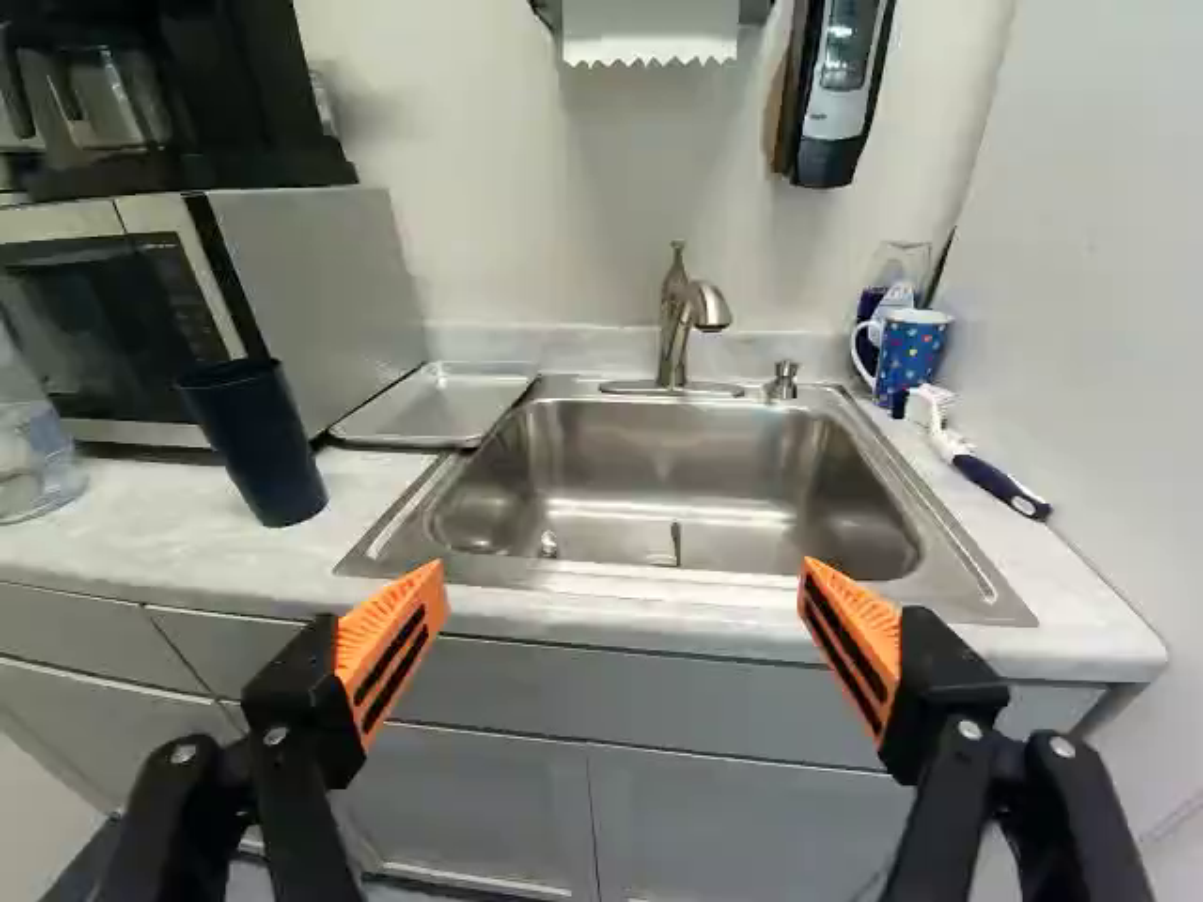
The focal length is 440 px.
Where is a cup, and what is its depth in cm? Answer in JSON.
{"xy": [912, 337], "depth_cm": 60.6}
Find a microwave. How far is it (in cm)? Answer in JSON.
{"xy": [126, 292], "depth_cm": 44.9}
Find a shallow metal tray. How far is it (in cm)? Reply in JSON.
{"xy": [444, 404], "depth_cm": 71.8}
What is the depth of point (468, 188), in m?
0.720
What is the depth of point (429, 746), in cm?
47.8
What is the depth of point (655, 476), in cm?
76.1
